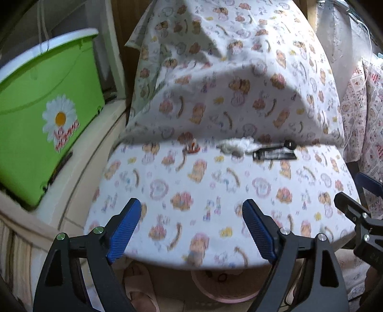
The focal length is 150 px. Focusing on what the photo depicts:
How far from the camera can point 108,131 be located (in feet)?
1.246

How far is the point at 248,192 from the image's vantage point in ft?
0.708

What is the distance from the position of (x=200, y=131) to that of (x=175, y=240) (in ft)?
0.672

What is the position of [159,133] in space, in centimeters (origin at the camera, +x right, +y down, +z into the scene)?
(-6.4, -5.4, 29.6)

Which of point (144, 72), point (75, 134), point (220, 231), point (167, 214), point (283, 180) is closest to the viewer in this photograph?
point (220, 231)

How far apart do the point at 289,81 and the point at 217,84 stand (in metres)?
0.138

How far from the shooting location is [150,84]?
14.11 inches

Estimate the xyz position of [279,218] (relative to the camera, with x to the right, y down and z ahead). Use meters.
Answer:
(0.134, 0.088, 0.180)

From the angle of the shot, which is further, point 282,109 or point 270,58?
point 282,109

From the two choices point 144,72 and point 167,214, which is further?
point 144,72

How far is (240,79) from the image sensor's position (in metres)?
0.205

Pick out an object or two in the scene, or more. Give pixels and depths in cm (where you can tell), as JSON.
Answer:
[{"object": "bear-print cushion seat", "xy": [215, 192], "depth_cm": 22.2}, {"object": "small red-orange scrap", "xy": [192, 147], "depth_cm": 27.8}, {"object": "flat black wrapper", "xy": [275, 155], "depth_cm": 26.0}, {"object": "pink round basin", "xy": [222, 288]}]

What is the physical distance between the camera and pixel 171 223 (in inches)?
7.58

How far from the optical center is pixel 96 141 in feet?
1.044

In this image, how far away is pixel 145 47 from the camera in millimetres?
300

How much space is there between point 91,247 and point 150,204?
0.163 metres

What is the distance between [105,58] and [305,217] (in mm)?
670

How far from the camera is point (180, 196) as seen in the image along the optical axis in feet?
0.727
